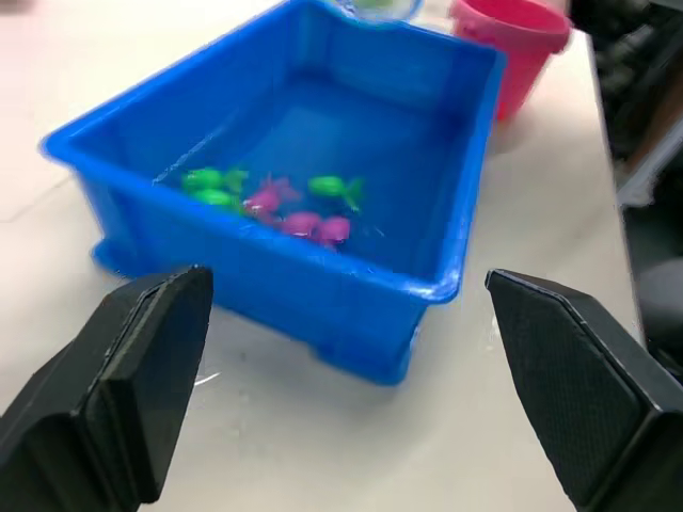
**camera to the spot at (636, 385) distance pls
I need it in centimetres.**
Approx. 5.8 centimetres.

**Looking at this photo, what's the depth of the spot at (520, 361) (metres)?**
Approx. 0.086 metres.

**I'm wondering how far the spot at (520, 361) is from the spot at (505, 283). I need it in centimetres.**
Approx. 1.7 centimetres.

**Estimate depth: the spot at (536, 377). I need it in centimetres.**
Approx. 8.0 centimetres.

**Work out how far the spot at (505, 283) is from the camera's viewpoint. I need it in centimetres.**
Approx. 9.4 centimetres.

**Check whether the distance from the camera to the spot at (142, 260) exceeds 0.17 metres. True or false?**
True.

